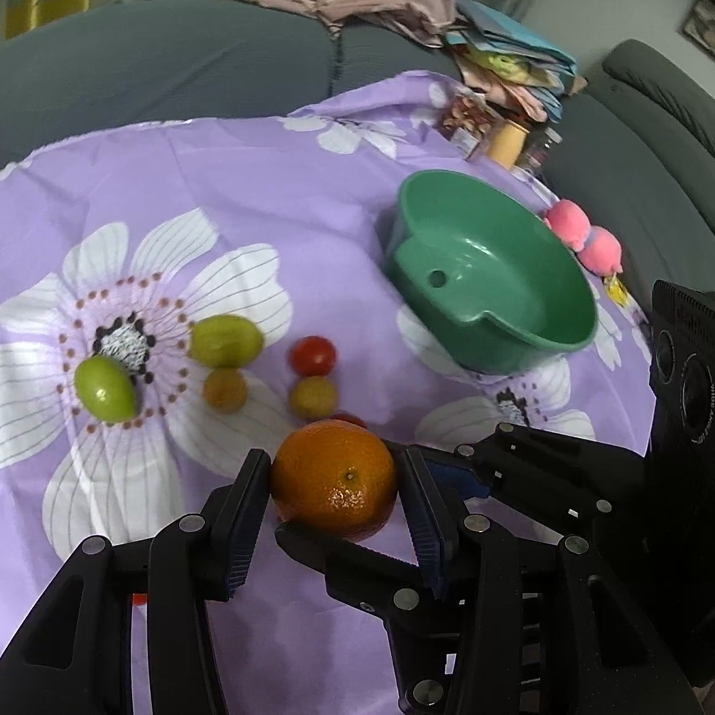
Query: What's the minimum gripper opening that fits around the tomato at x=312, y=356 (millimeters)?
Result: 30 mm.
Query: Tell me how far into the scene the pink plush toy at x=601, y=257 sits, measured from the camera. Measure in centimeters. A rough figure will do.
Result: 48 cm.
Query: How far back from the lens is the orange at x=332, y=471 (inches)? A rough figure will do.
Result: 4 in.
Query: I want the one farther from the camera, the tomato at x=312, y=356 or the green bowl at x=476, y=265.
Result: The green bowl.
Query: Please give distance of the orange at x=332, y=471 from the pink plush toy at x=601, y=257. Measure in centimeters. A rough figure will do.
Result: 66 cm.
